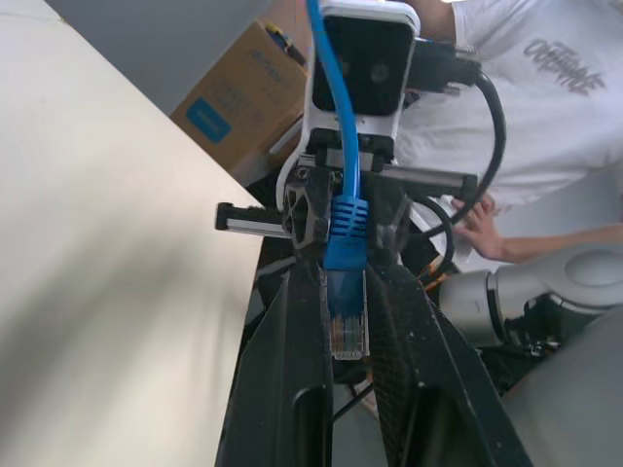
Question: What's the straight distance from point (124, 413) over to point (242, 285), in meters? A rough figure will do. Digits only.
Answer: 0.22

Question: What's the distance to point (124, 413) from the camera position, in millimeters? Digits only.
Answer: 248

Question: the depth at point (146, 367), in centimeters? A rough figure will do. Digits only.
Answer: 28

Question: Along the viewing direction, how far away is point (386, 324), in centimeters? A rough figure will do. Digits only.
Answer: 7

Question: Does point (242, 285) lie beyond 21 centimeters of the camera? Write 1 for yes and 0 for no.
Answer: 1

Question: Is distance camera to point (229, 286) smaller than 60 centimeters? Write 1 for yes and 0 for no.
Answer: 1

